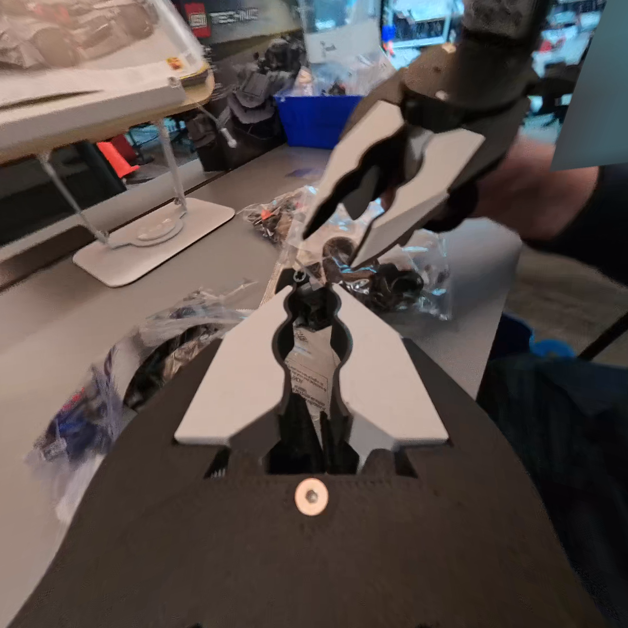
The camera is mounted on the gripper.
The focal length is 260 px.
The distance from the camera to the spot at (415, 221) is one hundred forty-seven millimetres.
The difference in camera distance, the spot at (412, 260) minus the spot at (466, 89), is one hundred thirty-two millimetres.
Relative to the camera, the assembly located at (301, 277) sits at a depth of one hundred thirty-seven millimetres.
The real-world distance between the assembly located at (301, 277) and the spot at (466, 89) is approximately one hundred forty-nine millimetres.
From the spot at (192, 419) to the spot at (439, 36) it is five thousand six hundred ninety-three millimetres.
